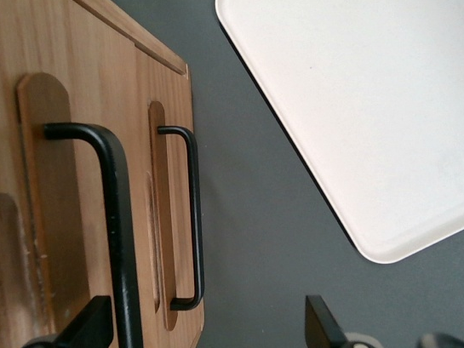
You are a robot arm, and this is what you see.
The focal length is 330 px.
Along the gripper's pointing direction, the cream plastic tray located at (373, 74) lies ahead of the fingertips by 23 cm.
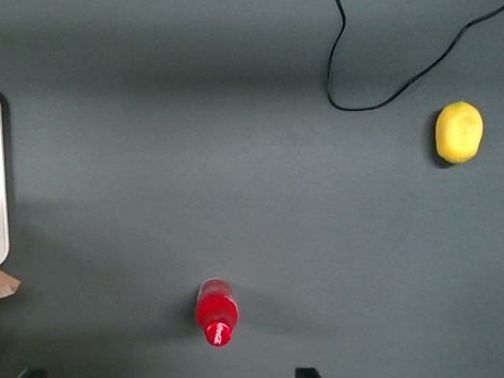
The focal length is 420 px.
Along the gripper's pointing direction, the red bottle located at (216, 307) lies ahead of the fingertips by 32 cm.
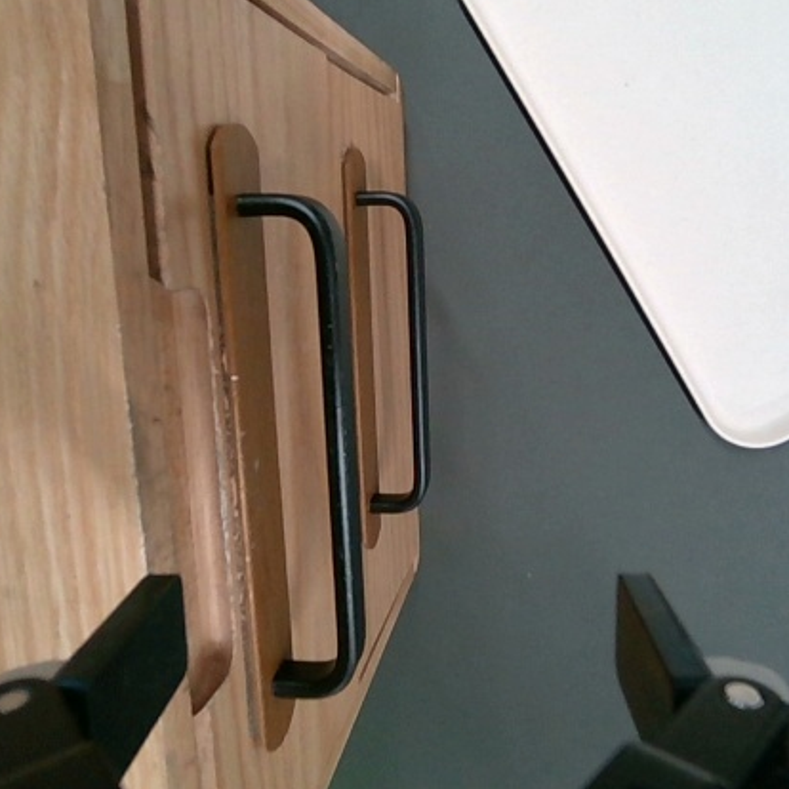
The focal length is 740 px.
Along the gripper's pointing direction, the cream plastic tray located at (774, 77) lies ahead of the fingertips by 31 cm.
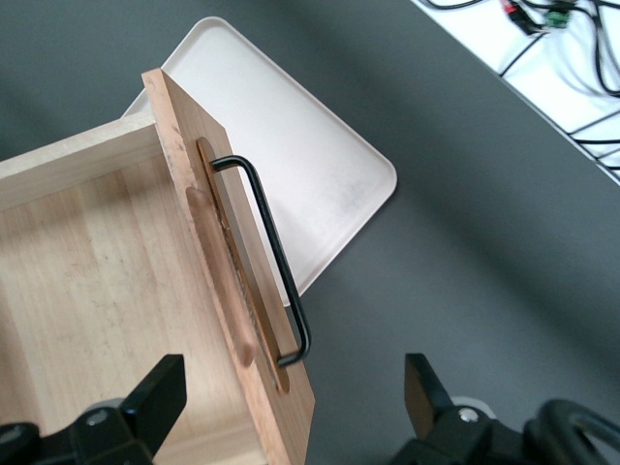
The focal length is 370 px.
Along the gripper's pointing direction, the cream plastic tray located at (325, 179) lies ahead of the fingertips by 40 cm.
